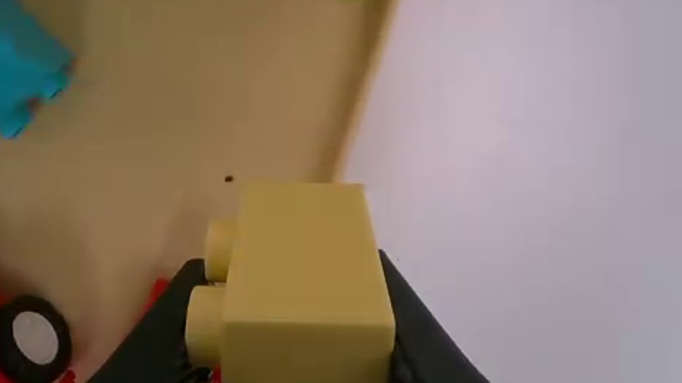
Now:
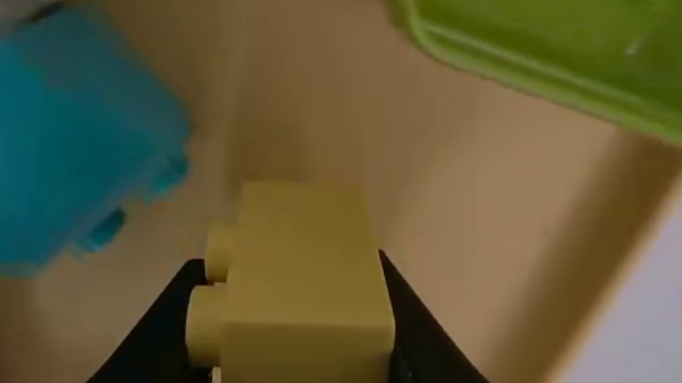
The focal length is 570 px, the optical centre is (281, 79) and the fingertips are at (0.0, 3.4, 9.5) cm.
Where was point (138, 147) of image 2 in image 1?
[27, 67]
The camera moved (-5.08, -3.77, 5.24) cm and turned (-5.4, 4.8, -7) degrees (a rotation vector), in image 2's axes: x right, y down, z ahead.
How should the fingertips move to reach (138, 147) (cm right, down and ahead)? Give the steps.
Same point in image 1: (27, 67)
Lens distortion: small
Without the rotation = (27, 67) rotated by (5.4, -4.8, 7) degrees = (-28, -24)
Disparity in y = -24 - 147 = -171 px
Pixels from centre = -24 - 79 = -103 px
Depth = (focal length × move down - pixels from centre × move ahead) / disparity = (570 × (-3.77) - (-103) × 5.24) / (-171) = (-2148.9 - (-539.72)) / (-171) = -1609.18 / (-171) = 9.4 cm
Right of the camera = (x - centre x) × depth / focal length = (138 - 281) × 9.4 / 570 = -2.4 cm
Down from the camera = (y - centre y) × depth / focal length = (147 - 79) × 9.4 / 570 = 1.1 cm
From the fingertips = (right, down, depth) - fingertips = (-2.4, 1.1, 9.4) - (0.0, 3.4, 9.5) = (-2.4, -2.3, -0.1) cm
Would closing now pinch that exact spot? no
